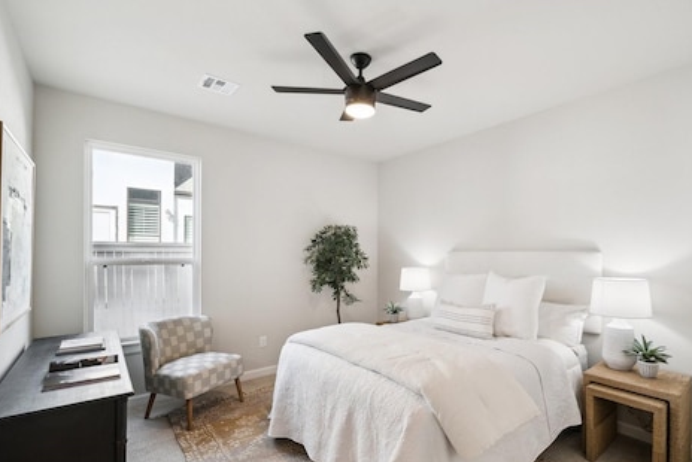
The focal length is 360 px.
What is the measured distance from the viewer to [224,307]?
3.96 meters

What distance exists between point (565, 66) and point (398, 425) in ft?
8.45

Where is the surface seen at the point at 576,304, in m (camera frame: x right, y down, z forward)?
(1.91, 0.61, 2.70)

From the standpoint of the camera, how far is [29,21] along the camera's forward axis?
2.47 metres

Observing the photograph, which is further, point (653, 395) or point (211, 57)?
point (211, 57)

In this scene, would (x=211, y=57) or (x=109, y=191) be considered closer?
(x=211, y=57)

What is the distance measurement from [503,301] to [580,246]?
0.81 metres

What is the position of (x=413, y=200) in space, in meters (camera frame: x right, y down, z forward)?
(0.90, -0.37, 4.53)

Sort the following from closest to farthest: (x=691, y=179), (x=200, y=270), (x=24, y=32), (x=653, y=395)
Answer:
(x=653, y=395) → (x=691, y=179) → (x=24, y=32) → (x=200, y=270)

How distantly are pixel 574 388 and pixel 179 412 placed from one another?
10.5ft

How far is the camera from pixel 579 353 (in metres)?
2.50

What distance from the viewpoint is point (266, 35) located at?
7.77 ft

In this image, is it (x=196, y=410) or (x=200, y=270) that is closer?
(x=196, y=410)

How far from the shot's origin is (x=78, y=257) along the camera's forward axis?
133 inches

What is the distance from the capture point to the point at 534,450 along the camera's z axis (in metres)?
1.87

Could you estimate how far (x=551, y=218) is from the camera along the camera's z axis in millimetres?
3022

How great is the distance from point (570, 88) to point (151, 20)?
2.88m

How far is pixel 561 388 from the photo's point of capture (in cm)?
215

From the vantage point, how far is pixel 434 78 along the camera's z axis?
8.98ft

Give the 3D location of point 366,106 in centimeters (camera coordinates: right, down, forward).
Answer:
(15, -77, 234)

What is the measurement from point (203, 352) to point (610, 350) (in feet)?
11.0

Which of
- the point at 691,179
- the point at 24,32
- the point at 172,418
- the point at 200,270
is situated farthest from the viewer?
the point at 200,270

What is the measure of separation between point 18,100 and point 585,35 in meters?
3.52
